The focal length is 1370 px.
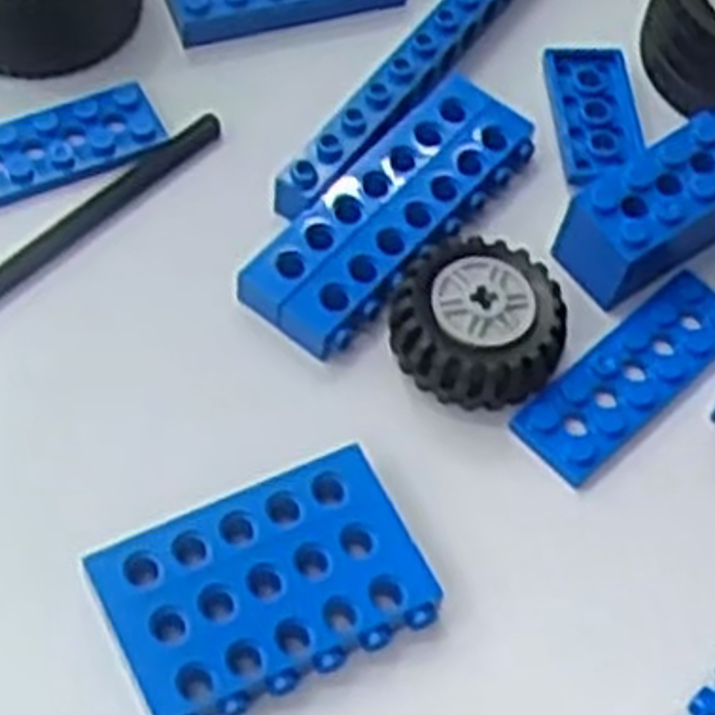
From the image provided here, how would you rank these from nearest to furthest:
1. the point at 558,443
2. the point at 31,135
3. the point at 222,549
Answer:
the point at 222,549
the point at 558,443
the point at 31,135

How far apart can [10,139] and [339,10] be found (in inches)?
2.87

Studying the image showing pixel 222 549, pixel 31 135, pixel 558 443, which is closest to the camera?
pixel 222 549

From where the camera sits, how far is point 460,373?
0.753 ft

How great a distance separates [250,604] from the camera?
207mm

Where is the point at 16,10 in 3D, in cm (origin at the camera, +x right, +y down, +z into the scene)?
(-6.3, -6.4, 25.3)

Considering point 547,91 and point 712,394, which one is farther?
point 547,91

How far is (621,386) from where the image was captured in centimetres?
24.0

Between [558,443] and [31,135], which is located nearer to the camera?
[558,443]

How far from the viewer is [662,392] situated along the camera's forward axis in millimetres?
240

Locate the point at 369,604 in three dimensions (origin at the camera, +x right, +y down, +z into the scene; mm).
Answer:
(2, 38, 210)

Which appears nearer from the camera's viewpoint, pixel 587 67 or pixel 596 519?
pixel 596 519

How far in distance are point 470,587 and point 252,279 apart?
0.214 ft

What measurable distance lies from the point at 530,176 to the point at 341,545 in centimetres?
8.9

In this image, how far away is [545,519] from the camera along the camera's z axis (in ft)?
0.75

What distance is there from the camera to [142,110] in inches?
10.33

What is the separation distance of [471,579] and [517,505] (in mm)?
16

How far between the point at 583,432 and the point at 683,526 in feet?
0.07

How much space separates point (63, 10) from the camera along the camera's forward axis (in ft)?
0.84

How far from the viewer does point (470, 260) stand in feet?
0.79

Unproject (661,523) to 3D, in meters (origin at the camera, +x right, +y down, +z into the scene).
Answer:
(0.051, 0.028, 0.230)

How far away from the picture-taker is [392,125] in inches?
10.34
